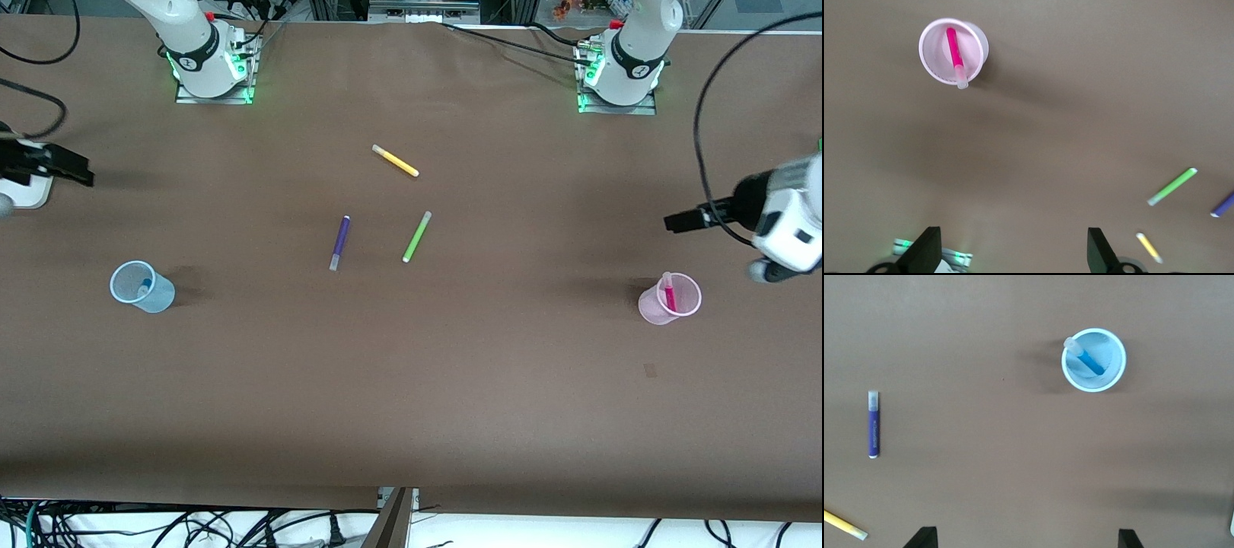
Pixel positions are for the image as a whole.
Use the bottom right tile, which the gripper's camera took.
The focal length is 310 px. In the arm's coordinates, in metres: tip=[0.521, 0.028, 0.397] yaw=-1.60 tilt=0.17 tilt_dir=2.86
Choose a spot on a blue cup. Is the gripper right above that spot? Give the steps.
Blue cup: at (1112, 364)
Going straight down, the gripper lands at: (1052, 396)
Gap right in the picture ≈ 0.101 m
Gap up in the picture ≈ 0.059 m
Picture right, in the arm's axes = (cos(yaw), sin(yaw)) = (cos(-1.60), sin(-1.60)) = (-0.029, -1.000)
Picture up, in the arm's axes = (-sin(yaw), cos(yaw)) = (1.000, -0.029)
Move = gap right × picture right + gap up × picture up = 0.101 × (-0.029, -1.000) + 0.059 × (1.000, -0.029) = (0.056, -0.103) m
New position = tip + move = (0.521, 0.028) + (0.056, -0.103) = (0.577, -0.075) m
Distance to move = √(0.056² + (-0.103)²) = 0.117 m
Lined up (within 0.02 m)? 0.117 ≥ 0.02, so no
